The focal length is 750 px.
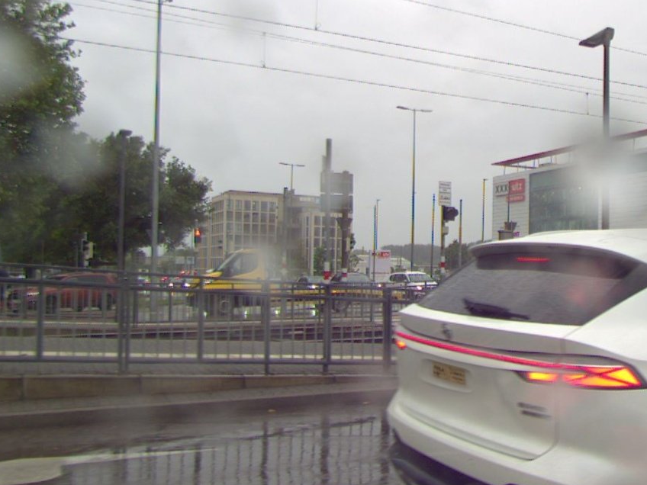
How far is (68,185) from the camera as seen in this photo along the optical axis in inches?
2104

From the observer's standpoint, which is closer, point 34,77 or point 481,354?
point 481,354

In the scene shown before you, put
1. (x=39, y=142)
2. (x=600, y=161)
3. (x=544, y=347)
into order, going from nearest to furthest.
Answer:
(x=544, y=347) → (x=600, y=161) → (x=39, y=142)

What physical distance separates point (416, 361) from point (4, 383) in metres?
4.86

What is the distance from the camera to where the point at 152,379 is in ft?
24.8

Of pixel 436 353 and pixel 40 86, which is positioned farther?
pixel 40 86

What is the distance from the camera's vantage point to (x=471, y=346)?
305 cm

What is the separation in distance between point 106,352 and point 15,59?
28.5 meters

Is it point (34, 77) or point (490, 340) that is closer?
point (490, 340)

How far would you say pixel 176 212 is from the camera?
52760 millimetres

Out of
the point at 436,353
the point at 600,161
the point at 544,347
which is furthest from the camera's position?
the point at 600,161

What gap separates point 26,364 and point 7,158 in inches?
1248

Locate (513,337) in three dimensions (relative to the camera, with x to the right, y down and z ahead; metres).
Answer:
(0.73, 0.35, 2.81)

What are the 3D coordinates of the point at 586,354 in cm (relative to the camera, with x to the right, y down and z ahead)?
(96, 39, 263)

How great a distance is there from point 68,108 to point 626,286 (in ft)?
115

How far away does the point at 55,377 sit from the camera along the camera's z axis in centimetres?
727

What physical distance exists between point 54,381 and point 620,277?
5767 mm

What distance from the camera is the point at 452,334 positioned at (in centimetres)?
315

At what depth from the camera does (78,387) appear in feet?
24.0

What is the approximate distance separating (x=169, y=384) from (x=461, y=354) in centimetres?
502

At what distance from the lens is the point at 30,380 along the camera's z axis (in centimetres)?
722

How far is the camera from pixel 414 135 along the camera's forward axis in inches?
822

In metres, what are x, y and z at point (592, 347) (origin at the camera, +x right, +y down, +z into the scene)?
(0.98, 0.37, 2.63)
